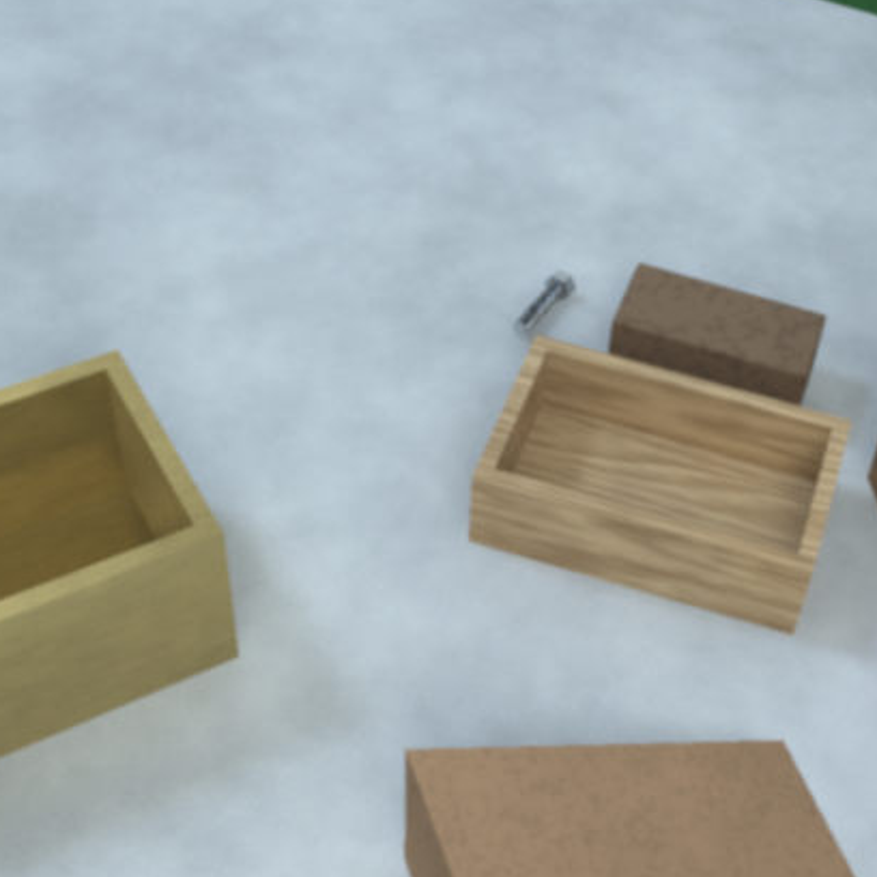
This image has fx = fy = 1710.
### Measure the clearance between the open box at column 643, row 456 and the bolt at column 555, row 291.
1.1 in

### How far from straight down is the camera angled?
41 deg

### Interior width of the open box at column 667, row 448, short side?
2.1 in

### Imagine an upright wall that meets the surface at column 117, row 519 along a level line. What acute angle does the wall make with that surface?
90 deg

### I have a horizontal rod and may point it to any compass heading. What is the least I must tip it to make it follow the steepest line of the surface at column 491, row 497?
90 deg

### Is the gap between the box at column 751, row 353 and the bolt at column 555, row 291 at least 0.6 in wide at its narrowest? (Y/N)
Y

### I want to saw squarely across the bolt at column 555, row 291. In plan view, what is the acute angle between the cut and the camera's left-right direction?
33 deg

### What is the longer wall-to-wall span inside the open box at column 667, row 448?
3.8 in

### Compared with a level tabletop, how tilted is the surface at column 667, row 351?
90 deg

